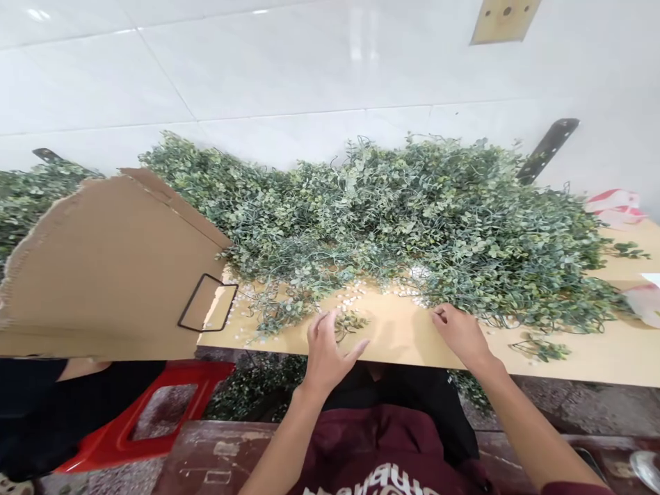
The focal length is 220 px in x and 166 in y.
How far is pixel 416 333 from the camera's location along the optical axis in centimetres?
43.7

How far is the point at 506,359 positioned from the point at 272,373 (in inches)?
41.69

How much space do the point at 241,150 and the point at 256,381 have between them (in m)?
1.264

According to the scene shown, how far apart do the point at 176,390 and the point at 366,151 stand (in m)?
1.642

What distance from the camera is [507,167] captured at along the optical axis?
439 mm

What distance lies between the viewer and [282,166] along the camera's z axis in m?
0.688

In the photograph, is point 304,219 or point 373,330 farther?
point 304,219

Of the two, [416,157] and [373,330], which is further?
[416,157]

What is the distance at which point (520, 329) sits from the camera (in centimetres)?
41.5

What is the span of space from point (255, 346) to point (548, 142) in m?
0.925

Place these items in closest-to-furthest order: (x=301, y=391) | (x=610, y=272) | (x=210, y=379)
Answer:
(x=301, y=391), (x=610, y=272), (x=210, y=379)

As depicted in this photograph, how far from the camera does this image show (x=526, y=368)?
0.368 metres

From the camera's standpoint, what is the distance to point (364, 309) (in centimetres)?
49.1

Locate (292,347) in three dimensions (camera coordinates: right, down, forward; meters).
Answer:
(-0.074, 0.273, 0.455)

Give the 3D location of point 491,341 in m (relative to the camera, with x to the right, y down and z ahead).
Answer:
(0.316, 0.243, 0.408)

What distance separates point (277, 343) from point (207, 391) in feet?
2.826

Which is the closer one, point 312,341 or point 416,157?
point 312,341

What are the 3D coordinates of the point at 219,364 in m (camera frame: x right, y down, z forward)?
(-0.548, 0.776, 1.132)

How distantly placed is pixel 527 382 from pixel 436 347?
0.995m

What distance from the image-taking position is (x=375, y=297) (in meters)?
0.507

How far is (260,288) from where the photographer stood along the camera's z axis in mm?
567

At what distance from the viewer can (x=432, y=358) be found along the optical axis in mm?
400

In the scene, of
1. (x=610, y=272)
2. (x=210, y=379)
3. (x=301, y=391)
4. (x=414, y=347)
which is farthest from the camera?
(x=210, y=379)
